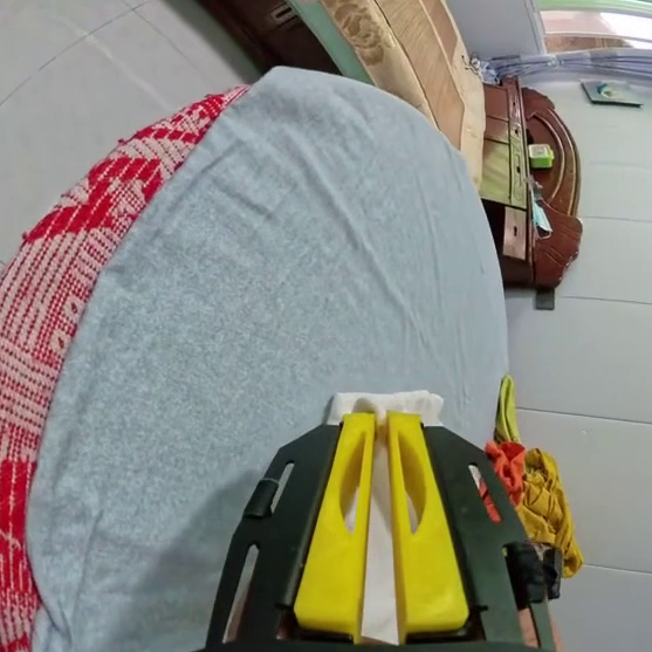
The surface at (x=372, y=130) or the surface at (x=93, y=418): which one is farther away from the camera?
surface at (x=372, y=130)
closest to cam between the surface at (x=169, y=473) and the surface at (x=558, y=222)?
surface at (x=169, y=473)
What's the range from the camera to the surface at (x=165, y=582)? I need it in metres. Leave out the unit.
0.147
Depth to the surface at (x=443, y=379), please. I need it in metres. Leave out the unit.
0.564
Camera-to-surface at (x=200, y=489) range? I need it in metres. Leave out the unit.
0.184
